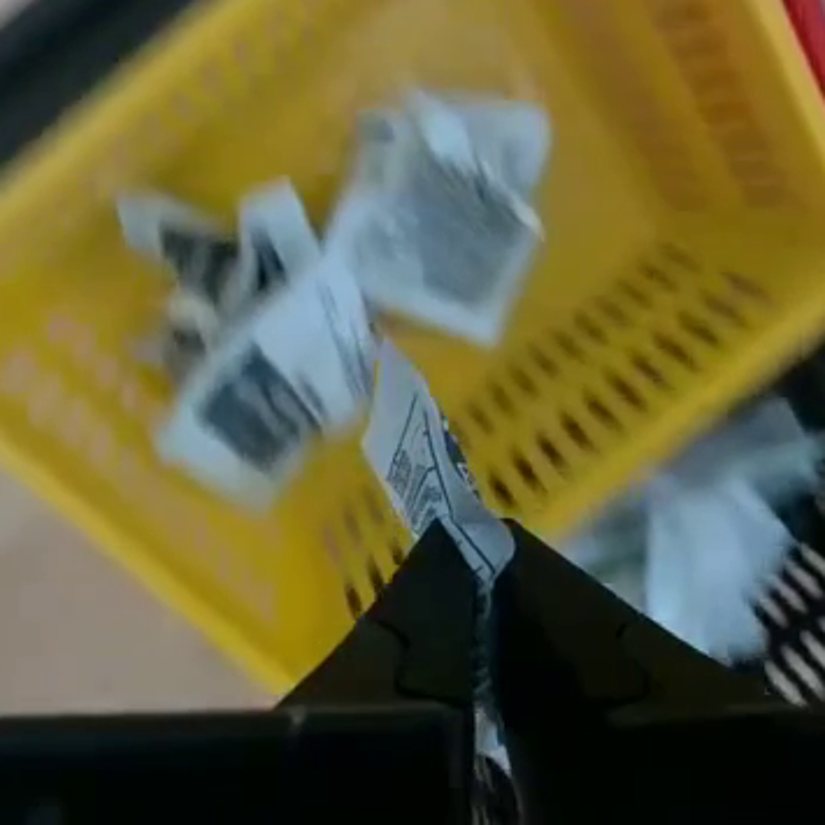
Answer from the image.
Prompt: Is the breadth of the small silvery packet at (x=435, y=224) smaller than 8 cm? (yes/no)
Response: yes

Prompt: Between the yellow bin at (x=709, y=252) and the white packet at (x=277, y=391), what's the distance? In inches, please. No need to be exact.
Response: 4 in

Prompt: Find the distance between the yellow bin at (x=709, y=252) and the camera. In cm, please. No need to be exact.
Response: 18 cm

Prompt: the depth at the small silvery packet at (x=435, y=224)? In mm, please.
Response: 164 mm

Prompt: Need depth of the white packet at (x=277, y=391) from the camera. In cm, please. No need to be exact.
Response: 17 cm

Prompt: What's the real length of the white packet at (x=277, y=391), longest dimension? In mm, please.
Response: 53 mm

